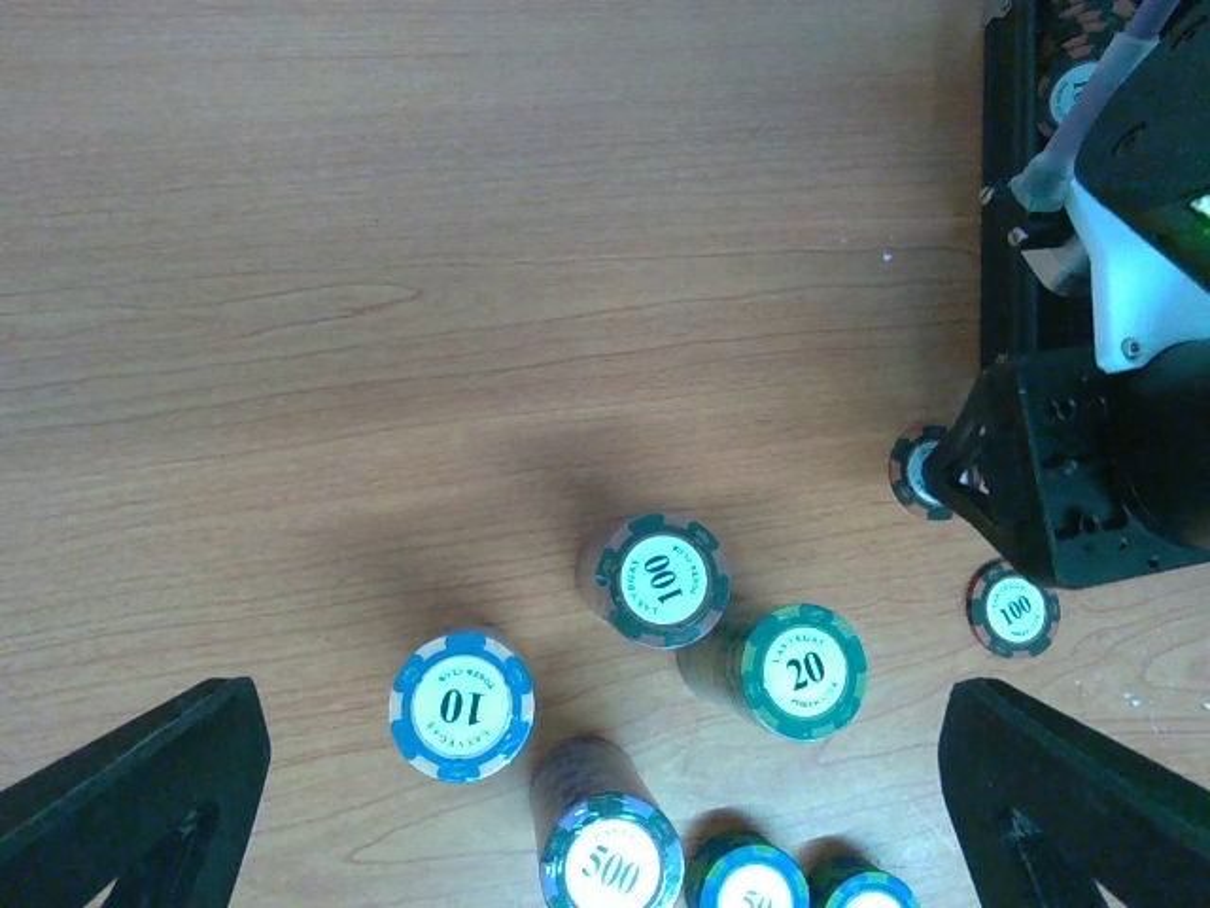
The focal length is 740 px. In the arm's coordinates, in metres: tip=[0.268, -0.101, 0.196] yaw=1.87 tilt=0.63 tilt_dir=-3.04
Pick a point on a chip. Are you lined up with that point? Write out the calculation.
Chip: pixel (460, 710)
Where the gripper would land, going straight down: (535, 638)
Offset right in the picture ≈ -0.024 m
Offset up in the picture ≈ -0.014 m
Picture right, in the arm's axes = (cos(yaw), sin(yaw)) = (cos(1.87), sin(1.87)) = (-0.295, 0.956)
Picture up, in the arm's axes = (-sin(yaw), cos(yaw)) = (-0.956, -0.295)
Move = offset right * picture right + offset up * picture up = -0.024 * (-0.295, 0.956) + (-0.014) * (-0.956, -0.295) = (0.020, -0.019) m
Goal = tip + move = (0.268, -0.101) + (0.020, -0.019) = (0.288, -0.120) m
Length of the move = sqrt(0.020^2 + (-0.019)^2) = 0.028 m
Lined up (within 0.02 m)? 0.028 >= 0.02, so no
